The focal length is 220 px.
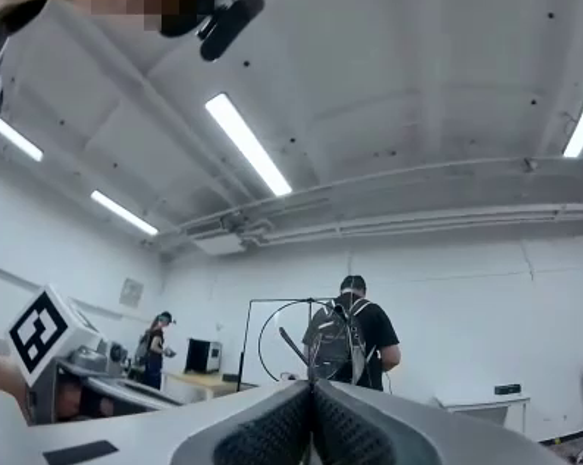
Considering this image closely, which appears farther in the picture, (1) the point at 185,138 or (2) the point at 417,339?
(1) the point at 185,138

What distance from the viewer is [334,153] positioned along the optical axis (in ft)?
10.629

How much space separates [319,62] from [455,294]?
129.00 inches

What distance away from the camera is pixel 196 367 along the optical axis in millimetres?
2737

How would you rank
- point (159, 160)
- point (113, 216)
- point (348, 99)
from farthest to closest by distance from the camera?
point (113, 216) > point (159, 160) > point (348, 99)

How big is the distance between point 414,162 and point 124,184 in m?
4.860

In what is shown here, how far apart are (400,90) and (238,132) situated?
196.3 cm

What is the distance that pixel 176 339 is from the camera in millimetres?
3762

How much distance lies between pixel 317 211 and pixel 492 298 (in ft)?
9.842

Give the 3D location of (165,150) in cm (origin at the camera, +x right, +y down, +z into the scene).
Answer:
(-181.4, -122.0, 301.3)

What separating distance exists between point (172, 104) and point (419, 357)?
4.400 metres

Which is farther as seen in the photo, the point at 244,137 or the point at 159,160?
the point at 159,160

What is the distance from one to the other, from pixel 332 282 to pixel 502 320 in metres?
2.407

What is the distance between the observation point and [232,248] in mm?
3933

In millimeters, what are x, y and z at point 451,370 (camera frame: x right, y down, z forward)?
(1917, 1606, 1940)

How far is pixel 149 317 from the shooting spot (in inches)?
165.45

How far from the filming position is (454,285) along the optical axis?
244.8 centimetres

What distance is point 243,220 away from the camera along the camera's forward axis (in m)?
3.731

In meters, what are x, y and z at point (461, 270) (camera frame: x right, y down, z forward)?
(2.318, 0.453, 2.505)

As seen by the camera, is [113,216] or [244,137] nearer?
[244,137]

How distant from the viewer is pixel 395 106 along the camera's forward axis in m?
2.520

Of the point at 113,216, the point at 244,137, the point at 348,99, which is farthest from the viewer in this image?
the point at 113,216

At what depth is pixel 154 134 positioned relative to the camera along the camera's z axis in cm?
279.2
